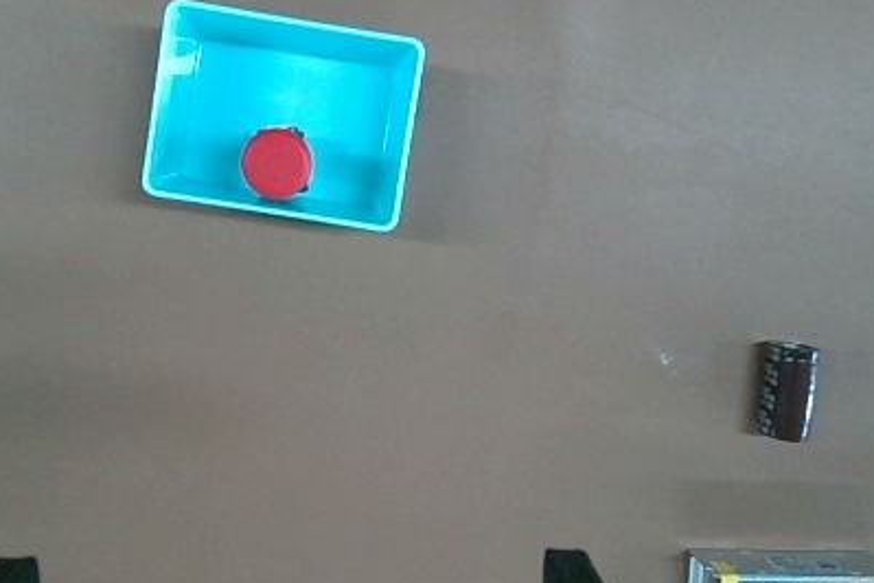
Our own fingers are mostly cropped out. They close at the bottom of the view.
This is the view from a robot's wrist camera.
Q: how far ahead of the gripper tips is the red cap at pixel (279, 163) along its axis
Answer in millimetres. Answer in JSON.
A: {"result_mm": 301}
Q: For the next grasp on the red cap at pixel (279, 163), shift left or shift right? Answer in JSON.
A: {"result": "left"}
